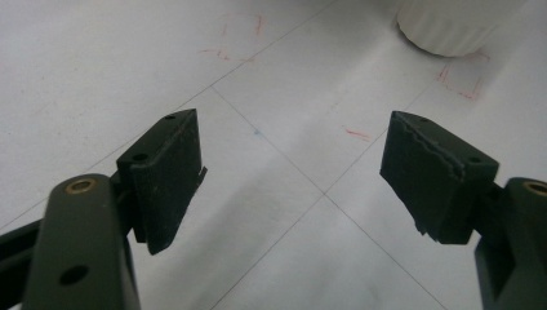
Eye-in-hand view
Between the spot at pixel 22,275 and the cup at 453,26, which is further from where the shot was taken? the cup at 453,26
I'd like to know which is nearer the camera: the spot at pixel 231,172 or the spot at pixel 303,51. the spot at pixel 231,172
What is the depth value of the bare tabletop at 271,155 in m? about 0.151 m
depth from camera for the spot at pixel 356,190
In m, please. about 0.145 m
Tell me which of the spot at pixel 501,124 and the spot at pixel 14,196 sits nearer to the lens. the spot at pixel 14,196
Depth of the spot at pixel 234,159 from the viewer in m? about 0.149 m
